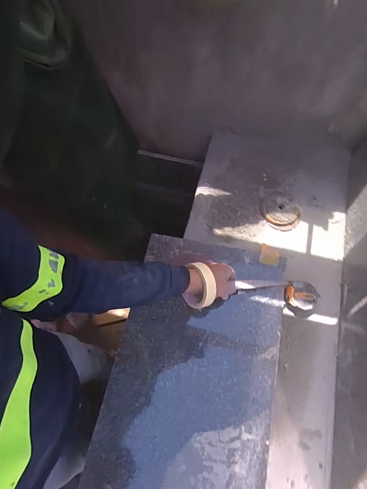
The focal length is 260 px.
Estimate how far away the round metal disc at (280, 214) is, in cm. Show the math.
Edges: (261, 213), (300, 214)
Actual size ~ 11.2 cm
Apparent size = sqrt((300 - 261)**2 + (214 - 213)**2) = 39 px
Depth = focal length * actual size / apparent size = 260 * 11.2 / 39 = 74.7 cm
